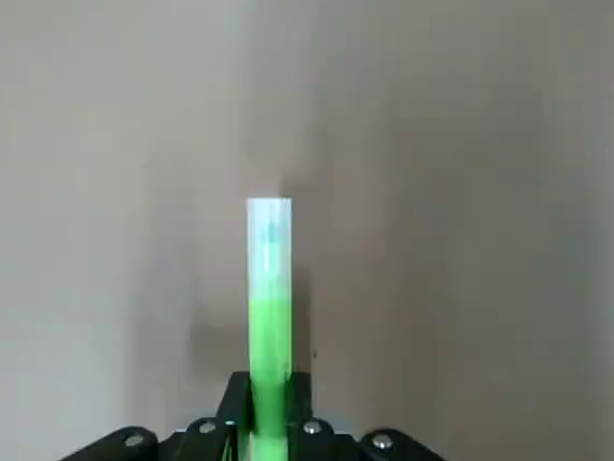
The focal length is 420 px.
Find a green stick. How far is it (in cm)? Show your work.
Location: (267, 213)
Edge pixels: (250, 354), (290, 354)
Size in the image = 290 − 250 = 40 px
Real size ≈ 1.5 cm
Distance from the camera = focal length × real size / size in the image = 420 × 1.5 / 40 = 15.8 cm
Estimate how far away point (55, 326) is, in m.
0.196
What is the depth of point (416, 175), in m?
0.190
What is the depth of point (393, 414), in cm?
19.3
